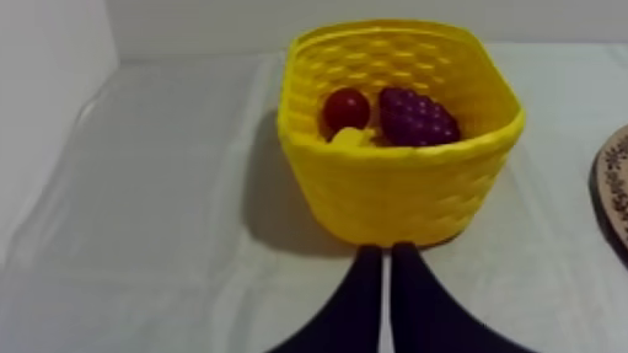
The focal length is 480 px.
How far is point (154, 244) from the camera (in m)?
0.401
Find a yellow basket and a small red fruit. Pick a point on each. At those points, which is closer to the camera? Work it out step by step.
Yellow basket: at (391, 193), depth ≈ 32.9 cm
Small red fruit: at (345, 112), depth ≈ 49.5 cm
Depths: 32.9 < 49.5
Answer: yellow basket
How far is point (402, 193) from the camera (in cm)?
33.0
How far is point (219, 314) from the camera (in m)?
0.339
